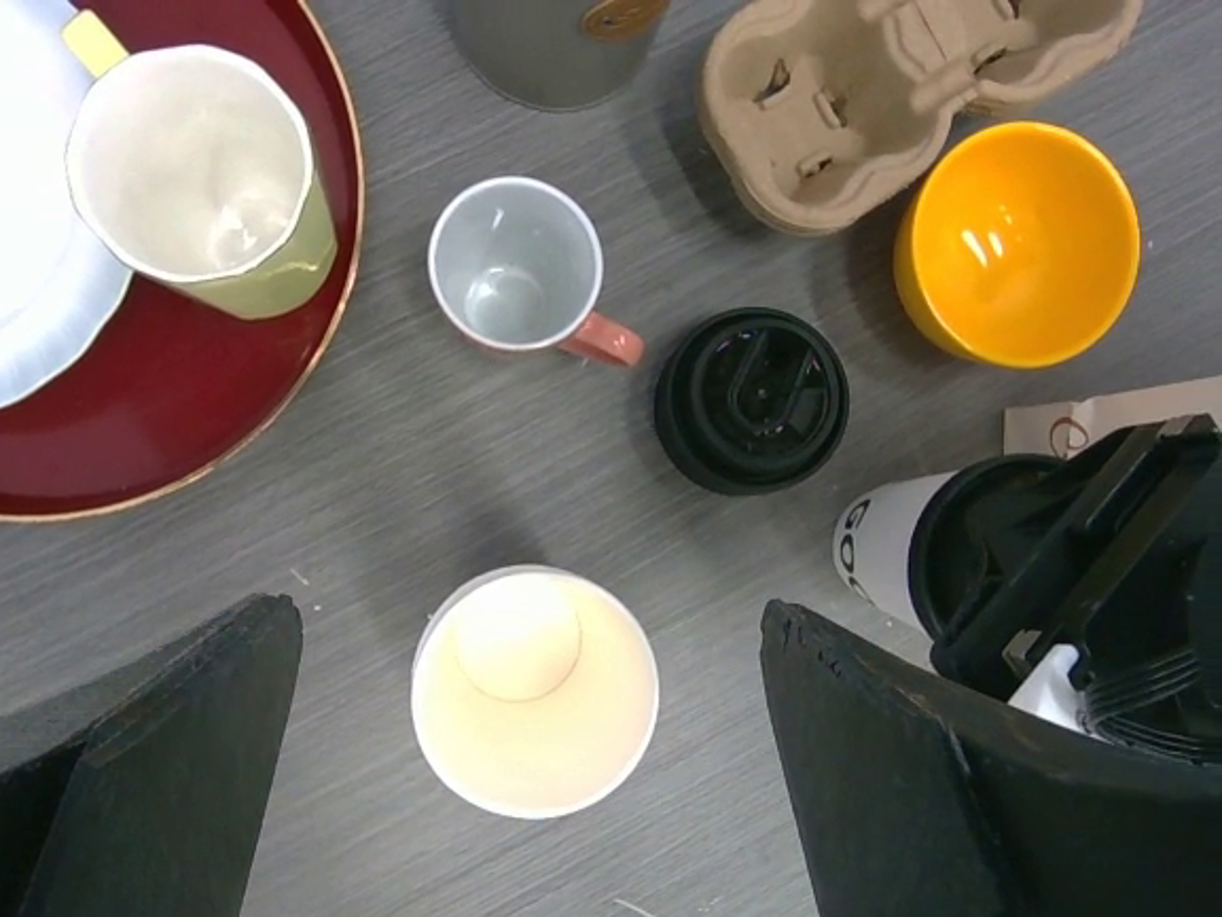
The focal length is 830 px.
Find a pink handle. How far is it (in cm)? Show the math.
Position in the image: (602, 339)
Endpoints: (578, 330), (639, 360)
Apparent span = sqrt((639 - 578)**2 + (360 - 330)**2) = 68 px
Actual span ~ 2.9 cm
Depth = focal length * actual span / apparent span = 830 * 2.9 / 68 = 35.4 cm
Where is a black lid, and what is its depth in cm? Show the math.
Position in the image: (752, 397)
Endpoints: (683, 473), (820, 335)
Apparent span = sqrt((820 - 683)**2 + (473 - 335)**2) = 194 px
Actual span ~ 9.0 cm
Depth = focal length * actual span / apparent span = 830 * 9.0 / 194 = 38.5 cm
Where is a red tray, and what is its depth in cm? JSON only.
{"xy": [178, 382], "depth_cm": 39.6}
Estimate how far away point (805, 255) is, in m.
0.43
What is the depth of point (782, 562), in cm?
43.4
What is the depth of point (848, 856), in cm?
10.9
